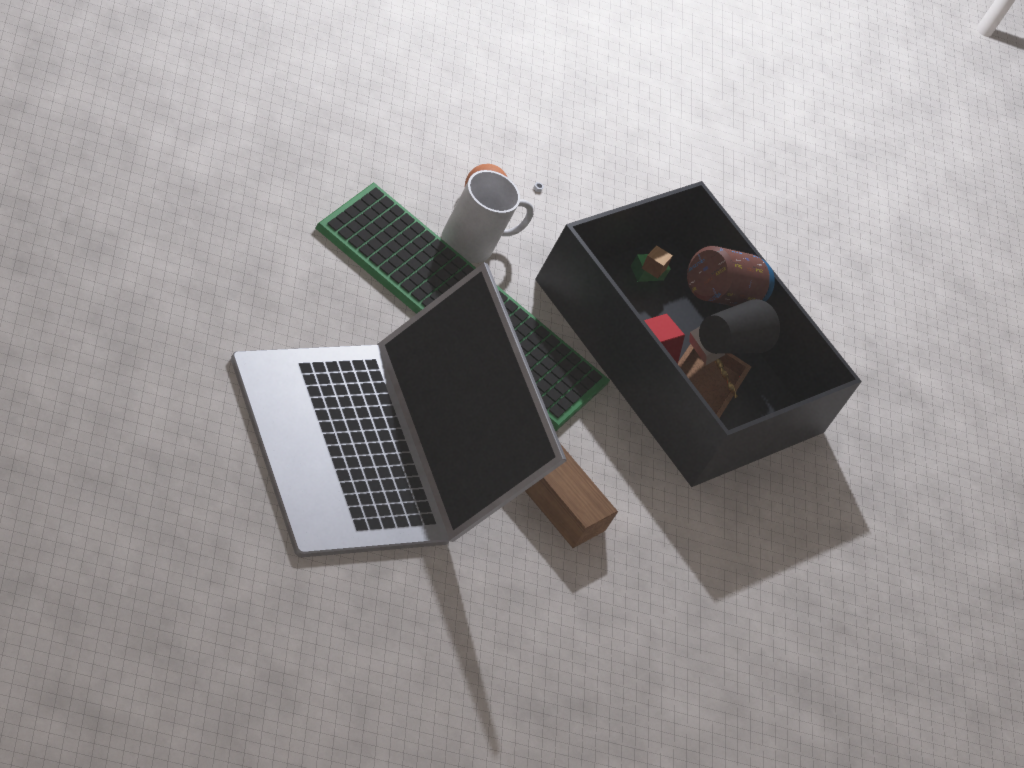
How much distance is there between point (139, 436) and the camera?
3.330 meters

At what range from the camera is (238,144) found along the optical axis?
12.140 feet

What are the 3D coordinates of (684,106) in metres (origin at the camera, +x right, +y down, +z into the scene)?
(0.263, -0.424, 4.088)

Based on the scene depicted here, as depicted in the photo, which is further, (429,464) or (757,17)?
(757,17)

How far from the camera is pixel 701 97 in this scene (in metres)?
4.115

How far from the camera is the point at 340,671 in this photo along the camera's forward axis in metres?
3.221

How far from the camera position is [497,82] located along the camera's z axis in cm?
396.9

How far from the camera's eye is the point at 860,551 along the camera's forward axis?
11.971ft

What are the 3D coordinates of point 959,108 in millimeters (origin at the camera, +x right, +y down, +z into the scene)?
(724, -445, 4329)

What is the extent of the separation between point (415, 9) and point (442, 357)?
29.45 inches

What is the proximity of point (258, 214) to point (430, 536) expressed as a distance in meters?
0.547

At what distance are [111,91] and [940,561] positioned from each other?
131.1cm

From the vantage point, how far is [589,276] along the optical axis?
11.981 feet

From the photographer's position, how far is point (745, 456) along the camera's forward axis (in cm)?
364.0

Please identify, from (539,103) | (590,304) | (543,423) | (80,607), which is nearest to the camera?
(80,607)

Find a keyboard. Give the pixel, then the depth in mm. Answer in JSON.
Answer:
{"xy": [437, 269], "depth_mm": 3666}

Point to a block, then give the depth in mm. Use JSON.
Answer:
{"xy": [572, 502], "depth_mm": 3455}

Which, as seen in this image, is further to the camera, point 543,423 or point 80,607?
point 543,423

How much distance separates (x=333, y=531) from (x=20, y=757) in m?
0.525
